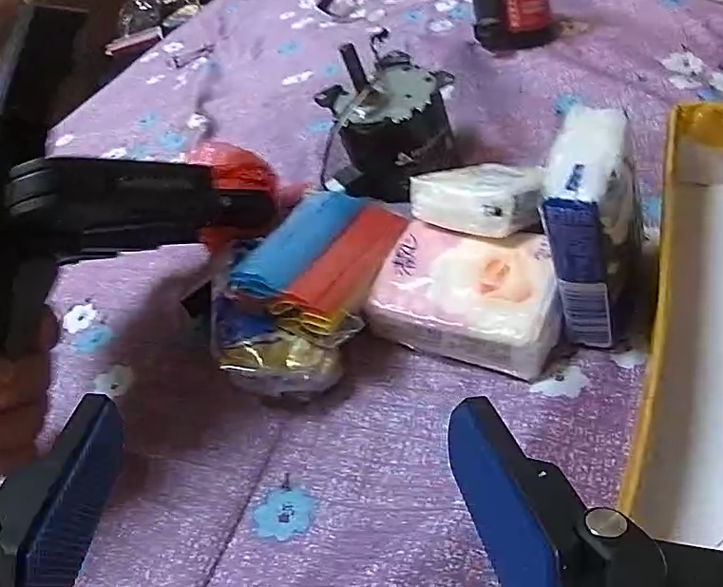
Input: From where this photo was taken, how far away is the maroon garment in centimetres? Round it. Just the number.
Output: maroon garment not visible
Input: Quick one: depth of the spot at (64, 243) in centimetres? Round it. Just the number.
Output: 20
Input: Do you see a yellow tray anywhere? Answer yes or no.
Output: yes
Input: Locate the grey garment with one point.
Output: not visible
Input: Can the camera see the black motor right now? Answer yes or no.
Output: yes
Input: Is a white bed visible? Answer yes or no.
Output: no
